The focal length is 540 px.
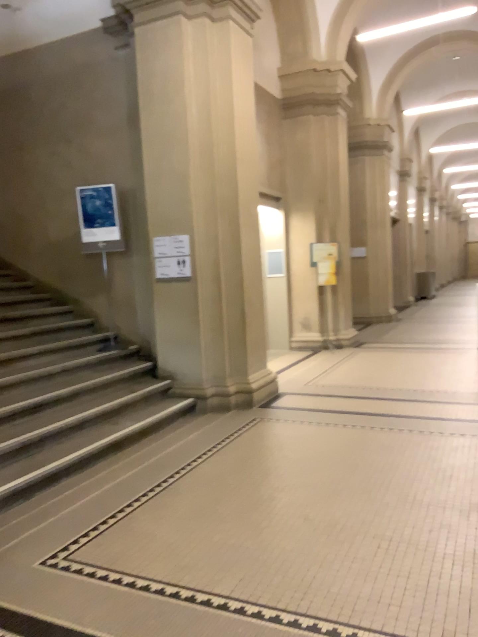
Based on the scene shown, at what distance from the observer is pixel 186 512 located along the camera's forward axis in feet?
10.4

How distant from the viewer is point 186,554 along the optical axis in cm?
271

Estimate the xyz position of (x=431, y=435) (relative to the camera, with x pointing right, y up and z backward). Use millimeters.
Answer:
(1534, -956, -4320)

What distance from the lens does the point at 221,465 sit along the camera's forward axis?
12.8ft

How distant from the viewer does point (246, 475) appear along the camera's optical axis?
3697 mm

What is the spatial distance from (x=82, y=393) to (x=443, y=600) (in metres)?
3.50

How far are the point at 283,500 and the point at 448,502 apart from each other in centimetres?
96

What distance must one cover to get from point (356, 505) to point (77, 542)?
5.19 feet

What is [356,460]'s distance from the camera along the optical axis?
386 centimetres

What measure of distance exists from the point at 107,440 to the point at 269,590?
2.18 metres

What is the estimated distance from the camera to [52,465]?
376 cm

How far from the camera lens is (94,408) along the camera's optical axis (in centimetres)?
464

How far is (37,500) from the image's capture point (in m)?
3.41

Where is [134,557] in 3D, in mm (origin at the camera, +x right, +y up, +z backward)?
(-533, -1217, -2713)

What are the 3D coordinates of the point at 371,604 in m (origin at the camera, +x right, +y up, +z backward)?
(0.54, -1.20, -2.23)

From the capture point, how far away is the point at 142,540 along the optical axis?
9.47ft
